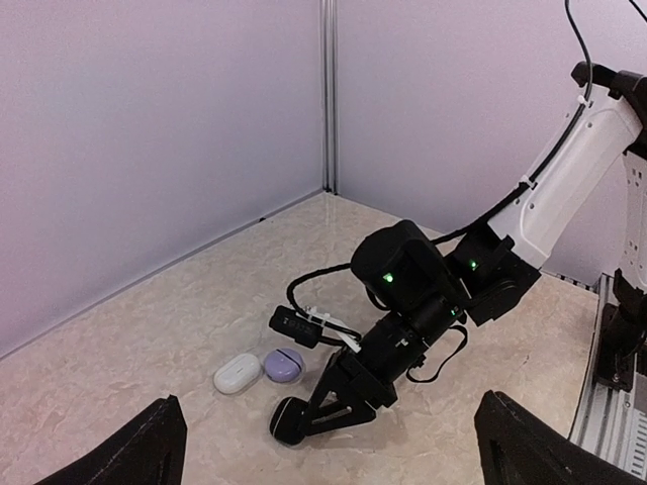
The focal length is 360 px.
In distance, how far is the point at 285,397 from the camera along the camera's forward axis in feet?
1.34

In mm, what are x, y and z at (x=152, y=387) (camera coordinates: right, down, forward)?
(-229, 192, 412)

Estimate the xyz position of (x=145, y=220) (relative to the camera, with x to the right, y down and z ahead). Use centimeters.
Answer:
(-34.0, -4.3, 62.0)

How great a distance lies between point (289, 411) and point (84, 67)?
581 millimetres

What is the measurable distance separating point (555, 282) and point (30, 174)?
0.93 meters

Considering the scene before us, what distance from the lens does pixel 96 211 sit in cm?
53.5

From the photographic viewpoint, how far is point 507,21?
52.5 cm

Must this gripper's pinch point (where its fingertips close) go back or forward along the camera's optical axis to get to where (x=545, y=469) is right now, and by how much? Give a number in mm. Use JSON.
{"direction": "back", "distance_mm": 40}

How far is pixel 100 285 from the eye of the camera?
1.908 feet

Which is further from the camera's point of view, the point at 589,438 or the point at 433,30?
the point at 433,30

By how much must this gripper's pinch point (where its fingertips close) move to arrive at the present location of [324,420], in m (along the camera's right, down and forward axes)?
(-0.002, 0.131, 0.241)

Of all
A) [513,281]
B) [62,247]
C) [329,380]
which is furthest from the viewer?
[62,247]

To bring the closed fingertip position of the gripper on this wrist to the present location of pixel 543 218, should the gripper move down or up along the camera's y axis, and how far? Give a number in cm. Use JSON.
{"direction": "up", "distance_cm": 7.2}

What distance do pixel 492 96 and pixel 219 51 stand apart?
546 millimetres

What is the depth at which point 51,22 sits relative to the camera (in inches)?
13.93

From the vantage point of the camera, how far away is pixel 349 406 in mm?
321

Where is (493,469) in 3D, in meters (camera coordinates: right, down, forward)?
(0.047, 0.063, 0.078)

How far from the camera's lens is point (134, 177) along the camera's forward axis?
0.57 metres

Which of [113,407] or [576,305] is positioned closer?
[113,407]

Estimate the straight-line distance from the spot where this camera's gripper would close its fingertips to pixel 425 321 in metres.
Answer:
0.24

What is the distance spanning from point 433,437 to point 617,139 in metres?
0.36

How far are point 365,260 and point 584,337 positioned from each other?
0.43 meters

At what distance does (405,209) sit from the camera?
880 mm

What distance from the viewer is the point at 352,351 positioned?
1.079 ft

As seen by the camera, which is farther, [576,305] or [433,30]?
[433,30]

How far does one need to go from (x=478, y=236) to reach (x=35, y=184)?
0.62m

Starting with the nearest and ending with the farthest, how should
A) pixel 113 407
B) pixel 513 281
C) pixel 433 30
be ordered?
pixel 513 281 < pixel 113 407 < pixel 433 30
